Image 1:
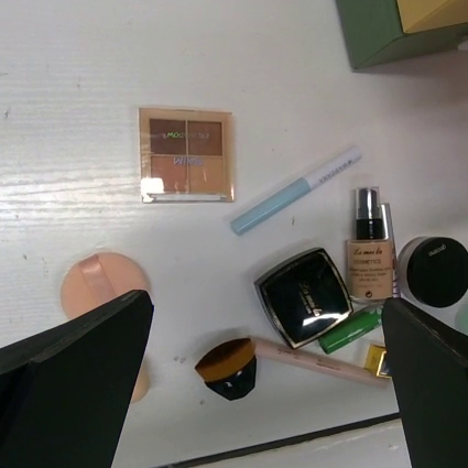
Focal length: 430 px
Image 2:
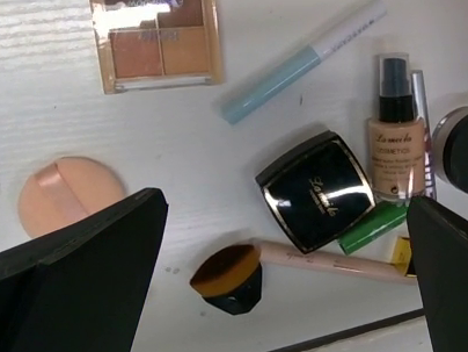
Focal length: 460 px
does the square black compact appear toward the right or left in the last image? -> right
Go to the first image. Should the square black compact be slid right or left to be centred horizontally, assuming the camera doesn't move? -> left
